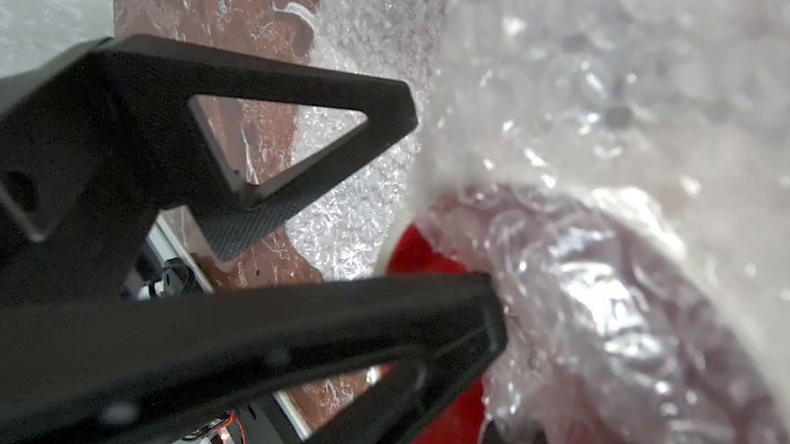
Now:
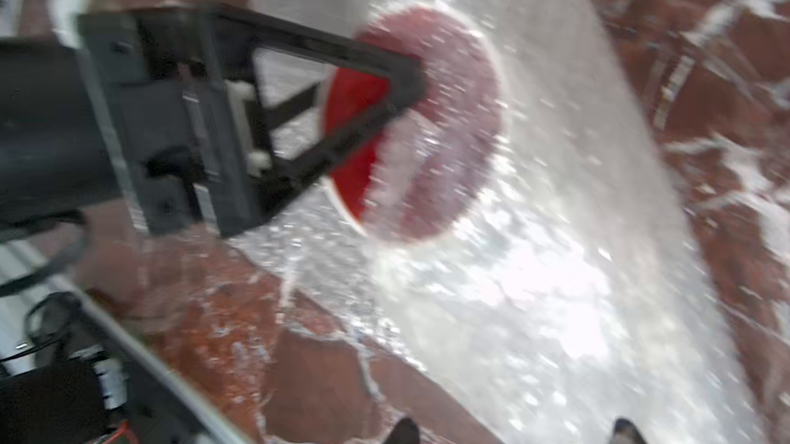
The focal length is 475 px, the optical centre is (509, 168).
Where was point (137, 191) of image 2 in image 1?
moved
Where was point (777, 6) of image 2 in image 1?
out of view
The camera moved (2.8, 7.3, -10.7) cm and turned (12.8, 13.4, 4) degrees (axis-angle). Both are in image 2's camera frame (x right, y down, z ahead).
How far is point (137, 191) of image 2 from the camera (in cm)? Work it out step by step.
In image 1: it moved, so can't triangulate
Depth by eye: about 14.2 cm
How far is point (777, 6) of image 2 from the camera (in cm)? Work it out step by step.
In image 1: out of view, so can't triangulate
Depth by eye: about 19.8 cm
